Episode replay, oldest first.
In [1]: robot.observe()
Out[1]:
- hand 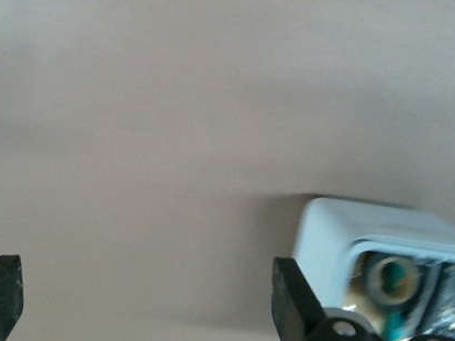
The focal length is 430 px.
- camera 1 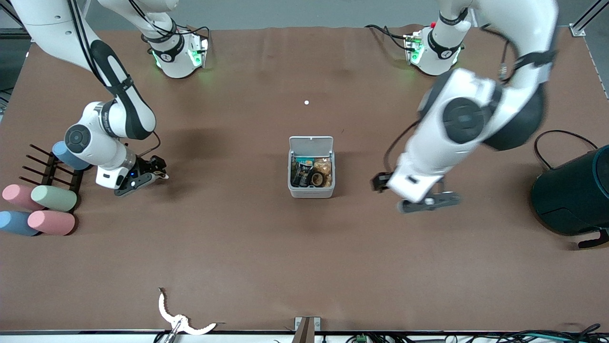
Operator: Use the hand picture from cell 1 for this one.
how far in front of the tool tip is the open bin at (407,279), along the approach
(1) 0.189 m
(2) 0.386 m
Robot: 1
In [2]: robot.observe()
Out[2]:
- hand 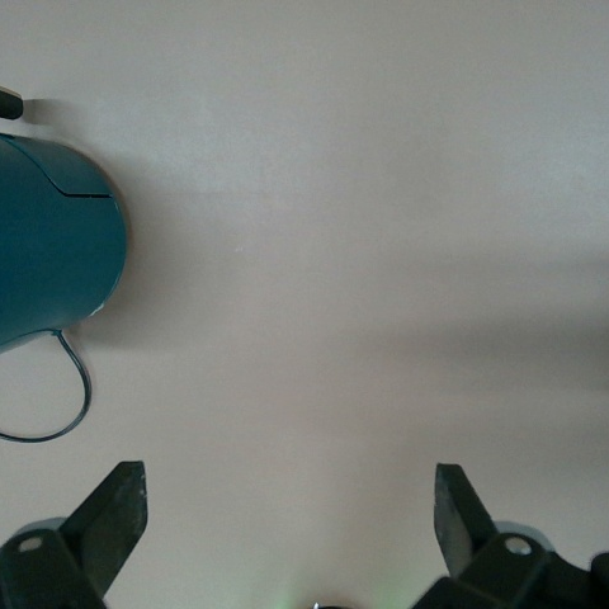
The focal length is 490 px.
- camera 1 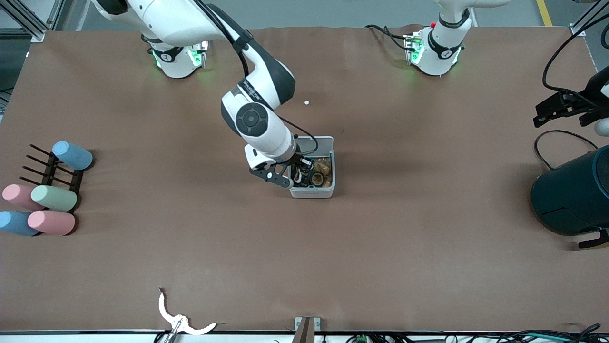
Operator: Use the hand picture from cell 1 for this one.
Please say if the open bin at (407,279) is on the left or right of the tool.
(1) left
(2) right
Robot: 2
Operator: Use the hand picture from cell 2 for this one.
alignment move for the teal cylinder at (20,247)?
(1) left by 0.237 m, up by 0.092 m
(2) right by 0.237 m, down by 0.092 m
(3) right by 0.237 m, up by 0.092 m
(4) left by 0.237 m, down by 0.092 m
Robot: 1
